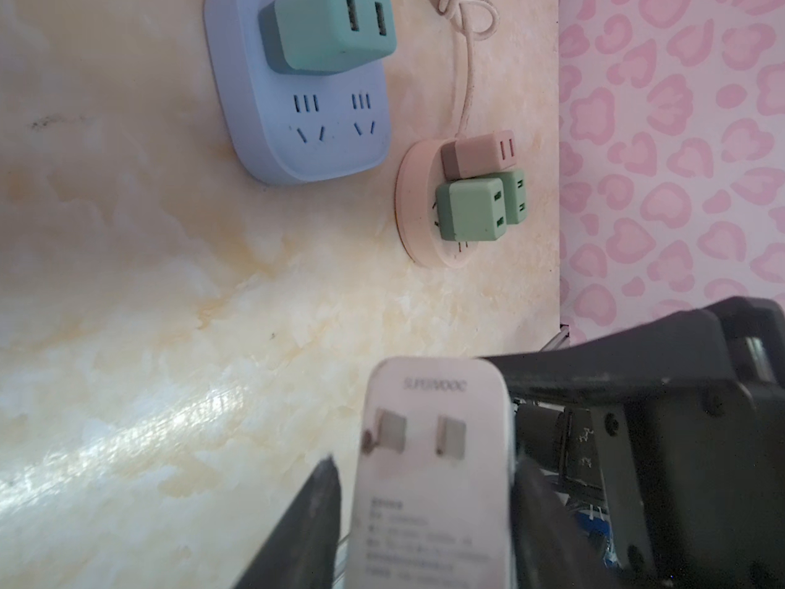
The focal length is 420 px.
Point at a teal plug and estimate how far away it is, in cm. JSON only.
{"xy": [329, 27], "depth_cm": 16.3}
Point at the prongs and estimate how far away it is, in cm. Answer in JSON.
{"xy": [452, 436], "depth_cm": 8.2}
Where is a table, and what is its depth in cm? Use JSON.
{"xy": [38, 325], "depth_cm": 14.6}
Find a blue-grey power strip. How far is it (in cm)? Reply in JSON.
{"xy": [334, 145], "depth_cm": 22.2}
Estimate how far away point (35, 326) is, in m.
0.145
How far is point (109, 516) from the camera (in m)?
0.164
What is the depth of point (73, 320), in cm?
15.4
